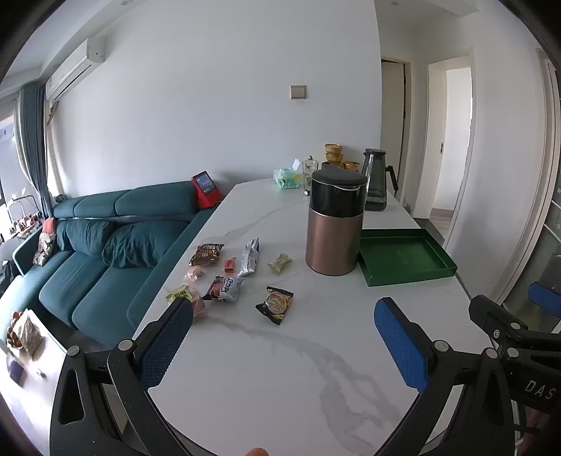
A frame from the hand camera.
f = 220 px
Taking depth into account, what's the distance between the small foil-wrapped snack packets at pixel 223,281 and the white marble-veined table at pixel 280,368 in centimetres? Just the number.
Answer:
23.7
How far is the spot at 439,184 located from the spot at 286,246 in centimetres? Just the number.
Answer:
266.8
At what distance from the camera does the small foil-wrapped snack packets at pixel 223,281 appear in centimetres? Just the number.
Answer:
47.8
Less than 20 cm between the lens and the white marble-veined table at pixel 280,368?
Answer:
nope
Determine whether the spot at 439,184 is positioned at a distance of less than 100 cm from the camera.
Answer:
nope
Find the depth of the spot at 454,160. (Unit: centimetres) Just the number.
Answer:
196.7
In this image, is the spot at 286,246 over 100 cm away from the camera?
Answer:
nope
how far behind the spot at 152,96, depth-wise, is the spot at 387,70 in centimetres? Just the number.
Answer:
67.8
